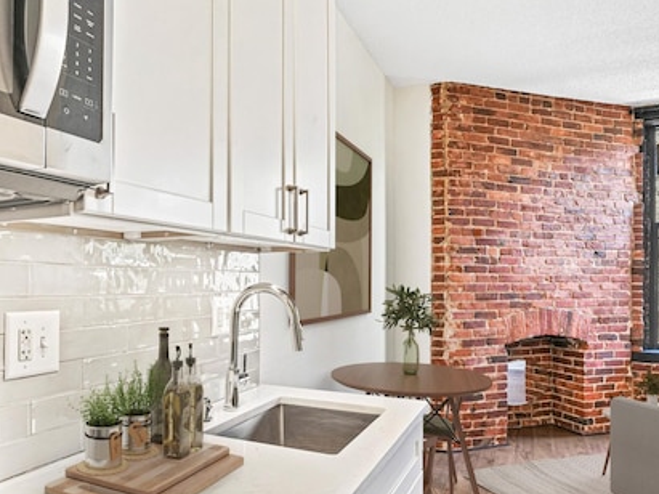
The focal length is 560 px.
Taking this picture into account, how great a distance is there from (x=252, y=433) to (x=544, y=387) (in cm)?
405

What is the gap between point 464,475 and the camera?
143 inches

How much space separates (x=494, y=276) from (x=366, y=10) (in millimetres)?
2224

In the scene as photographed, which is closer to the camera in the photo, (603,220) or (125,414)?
(125,414)

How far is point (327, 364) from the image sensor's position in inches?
115

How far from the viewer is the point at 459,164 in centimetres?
434

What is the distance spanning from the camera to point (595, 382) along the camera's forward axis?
479cm

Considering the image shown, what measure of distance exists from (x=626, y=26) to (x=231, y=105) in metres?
3.10

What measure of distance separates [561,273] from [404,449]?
354cm

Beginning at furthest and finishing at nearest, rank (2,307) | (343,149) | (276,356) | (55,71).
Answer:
(343,149)
(276,356)
(2,307)
(55,71)

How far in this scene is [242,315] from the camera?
1.86 m

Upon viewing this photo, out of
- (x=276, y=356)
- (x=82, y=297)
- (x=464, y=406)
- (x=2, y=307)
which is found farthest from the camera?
(x=464, y=406)

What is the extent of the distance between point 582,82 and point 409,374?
285cm

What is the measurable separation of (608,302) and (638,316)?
0.36 m

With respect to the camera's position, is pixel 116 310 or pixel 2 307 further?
pixel 116 310

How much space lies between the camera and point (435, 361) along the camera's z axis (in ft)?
13.9

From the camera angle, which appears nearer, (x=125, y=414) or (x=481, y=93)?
(x=125, y=414)

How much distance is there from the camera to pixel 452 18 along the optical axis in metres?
3.33

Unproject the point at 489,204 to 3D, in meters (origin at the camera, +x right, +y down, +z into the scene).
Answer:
(1.20, -0.31, 4.44)

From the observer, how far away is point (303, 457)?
1224 millimetres

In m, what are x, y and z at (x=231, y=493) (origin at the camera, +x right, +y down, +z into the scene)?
(-0.18, 0.46, 1.00)

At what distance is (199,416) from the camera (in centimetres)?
112

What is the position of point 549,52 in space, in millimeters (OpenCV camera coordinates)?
(1386, -1238, 3825)
